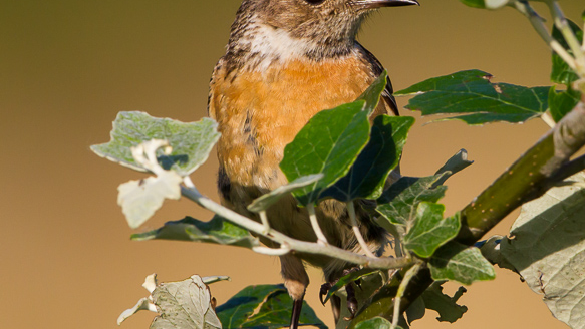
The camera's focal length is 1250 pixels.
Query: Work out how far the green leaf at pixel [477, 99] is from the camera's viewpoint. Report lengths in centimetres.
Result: 32.0cm
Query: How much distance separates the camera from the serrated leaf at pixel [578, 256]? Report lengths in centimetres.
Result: 33.3cm
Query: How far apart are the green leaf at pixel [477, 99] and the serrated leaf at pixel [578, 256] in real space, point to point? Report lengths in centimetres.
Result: 5.1cm
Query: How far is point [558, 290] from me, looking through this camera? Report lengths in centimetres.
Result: 33.6cm
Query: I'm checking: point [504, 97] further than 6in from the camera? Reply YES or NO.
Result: YES
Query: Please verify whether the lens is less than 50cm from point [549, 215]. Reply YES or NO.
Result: YES
